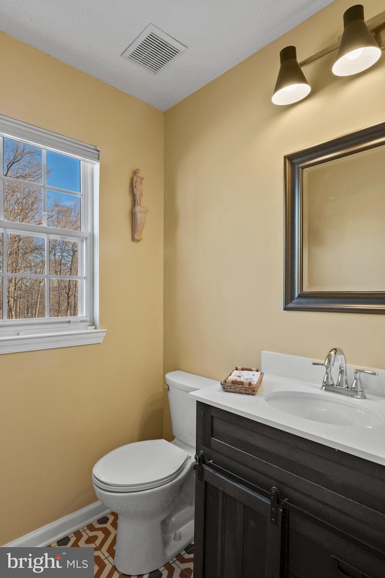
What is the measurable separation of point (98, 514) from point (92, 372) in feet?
2.72

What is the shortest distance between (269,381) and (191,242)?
101cm

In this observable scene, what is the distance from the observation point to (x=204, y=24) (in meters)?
1.57

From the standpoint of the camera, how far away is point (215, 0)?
4.75 feet

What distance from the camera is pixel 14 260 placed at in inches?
67.0

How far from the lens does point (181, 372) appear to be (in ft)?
6.93

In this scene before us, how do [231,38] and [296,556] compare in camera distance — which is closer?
[296,556]

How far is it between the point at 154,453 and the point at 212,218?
134 cm

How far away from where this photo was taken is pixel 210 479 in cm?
127

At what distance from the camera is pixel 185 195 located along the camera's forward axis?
2.15 m

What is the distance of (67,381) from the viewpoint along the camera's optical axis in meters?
1.83

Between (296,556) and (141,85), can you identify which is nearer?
(296,556)

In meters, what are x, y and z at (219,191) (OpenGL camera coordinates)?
(0.16, 0.57, -1.92)

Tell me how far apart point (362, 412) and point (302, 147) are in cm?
117

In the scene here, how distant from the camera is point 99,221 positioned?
1971 millimetres

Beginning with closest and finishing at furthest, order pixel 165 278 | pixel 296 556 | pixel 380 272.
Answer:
pixel 296 556, pixel 380 272, pixel 165 278

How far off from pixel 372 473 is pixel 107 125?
6.99ft

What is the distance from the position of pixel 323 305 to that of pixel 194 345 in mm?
894

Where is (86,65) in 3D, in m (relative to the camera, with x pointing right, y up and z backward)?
(-0.59, 1.26, -1.84)

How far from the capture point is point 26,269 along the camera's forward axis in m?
1.75

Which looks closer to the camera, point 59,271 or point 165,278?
point 59,271

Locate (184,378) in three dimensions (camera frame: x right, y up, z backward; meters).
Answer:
(-0.05, -0.54, -1.97)

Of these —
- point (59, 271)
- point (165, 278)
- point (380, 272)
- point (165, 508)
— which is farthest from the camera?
point (165, 278)
